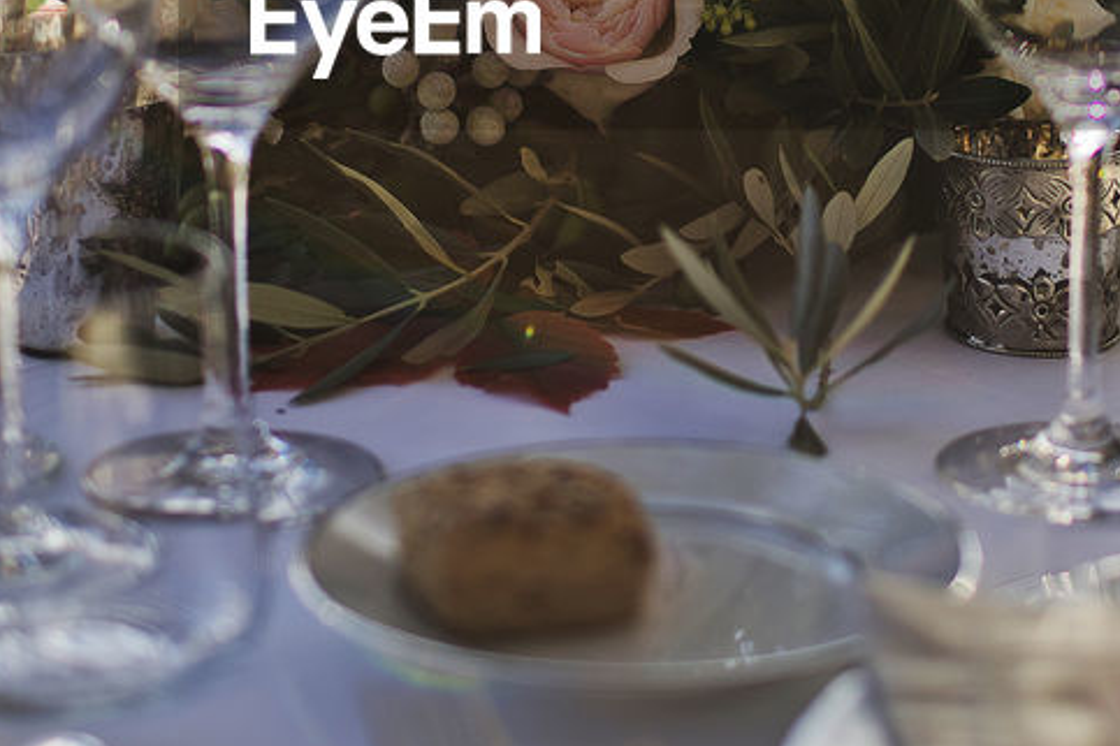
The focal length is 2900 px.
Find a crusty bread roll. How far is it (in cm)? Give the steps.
Position in the image: (525, 545)
Edges: (400, 540), (655, 554)
Apparent span = √((655 − 400)² + (554 − 540)²) = 255 px
Actual span ≈ 5.7 cm
Distance from the camera = focal length × actual span ÷ apparent span = 2900 × 5.7 ÷ 255 = 64.8 cm
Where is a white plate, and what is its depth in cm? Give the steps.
Position in the image: (710, 573)
Edges: (307, 603), (972, 543)
Apparent span = √((972 − 307)² + (603 − 543)²) = 668 px
Actual span ≈ 15.6 cm
Distance from the camera = focal length × actual span ÷ apparent span = 2900 × 15.6 ÷ 668 = 67.7 cm
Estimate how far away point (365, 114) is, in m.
0.933
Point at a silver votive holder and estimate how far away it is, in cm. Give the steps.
Position in the image: (1026, 232)
Edges: (1002, 353), (1049, 123)
Apparent span = √((1049 − 1002)² + (353 − 123)²) = 235 px
Actual span ≈ 7.2 cm
Distance from the camera = focal length × actual span ÷ apparent span = 2900 × 7.2 ÷ 235 = 88.9 cm
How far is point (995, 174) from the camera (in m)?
0.892
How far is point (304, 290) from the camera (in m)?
0.894
